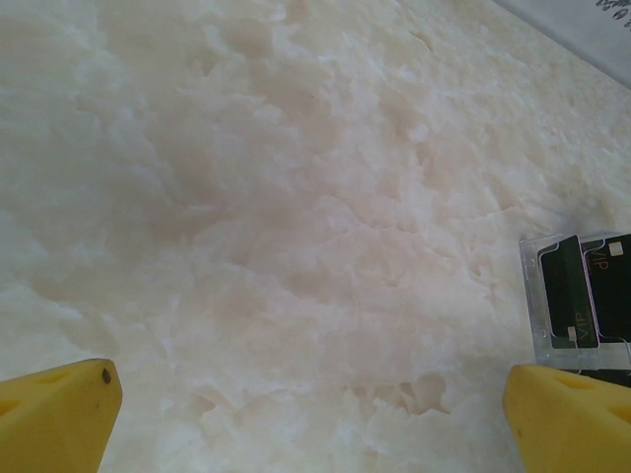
Looking through the camera, the point at <80, 230> is about 8 inches away.
From the viewpoint of this photo, the point at <73, 446> is 3 inches away.
The 3D distance between the point at <73, 446> and the point at <614, 402> comes to 4 inches.
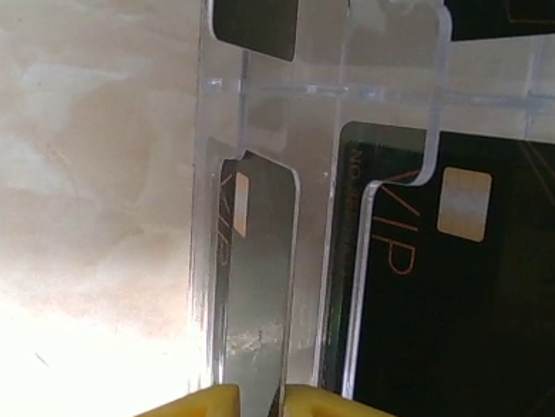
Looking through the camera, the point at <83, 356> is about 5 inches away.
From the viewpoint of this photo, the point at <320, 393> is 3 inches away.
The 3D distance between the point at <182, 296> and the point at <83, 356> comes to 1 inch.
